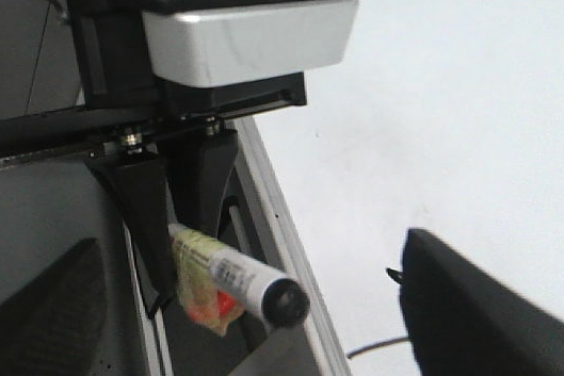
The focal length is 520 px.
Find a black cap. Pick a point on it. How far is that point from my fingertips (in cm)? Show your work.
Where the fingertips would meet: pixel (260, 271), depth ≈ 11.7 cm
Black cap: pixel (285, 301), depth ≈ 16.9 cm
Ahead = object depth - fingertip depth = 16.9 - 11.7 = 5.2 cm
Right of the fingertips ≈ 0.8 cm
Down from the fingertips ≈ 2.4 cm
Total distance = sqrt(ahead^2 + right^2 + down^2) = sqrt(5.2^2 + 0.8^2 + 2.4^2) = 5.8 cm
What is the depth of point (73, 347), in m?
0.092
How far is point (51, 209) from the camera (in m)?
1.260
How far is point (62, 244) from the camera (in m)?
1.207
